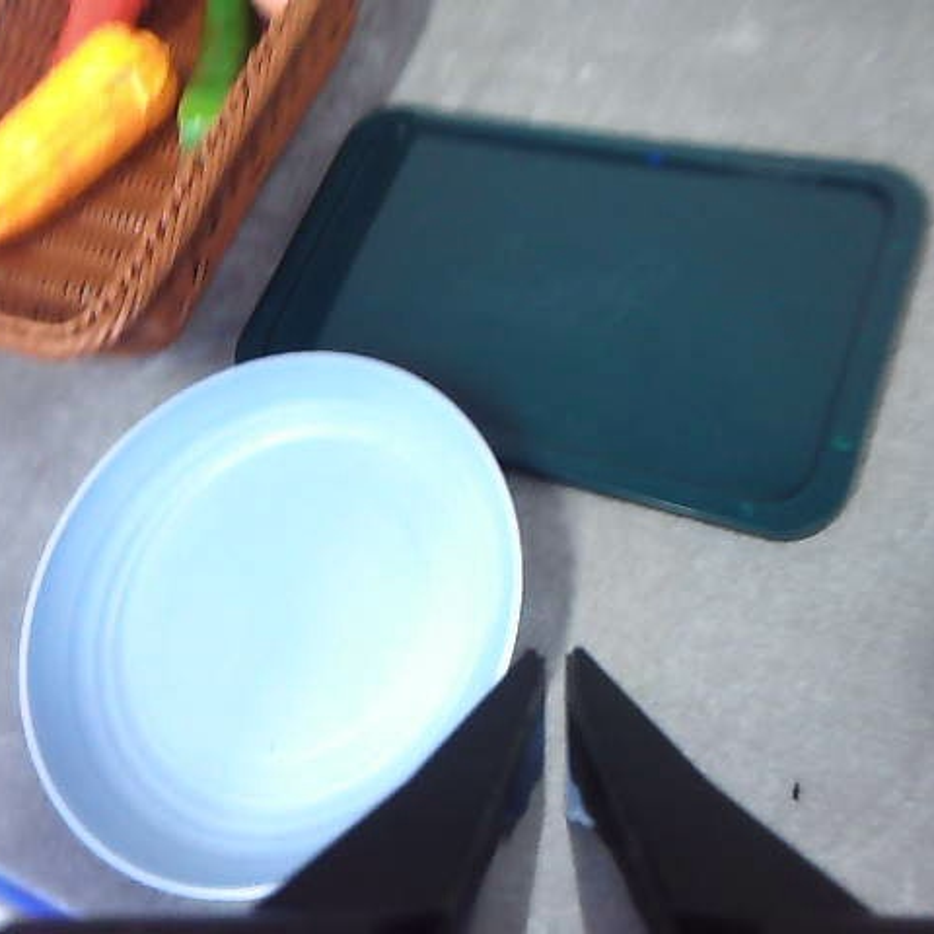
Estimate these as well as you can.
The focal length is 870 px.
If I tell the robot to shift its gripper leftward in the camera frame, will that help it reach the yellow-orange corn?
yes

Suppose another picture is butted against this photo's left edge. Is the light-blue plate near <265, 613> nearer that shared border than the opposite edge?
yes

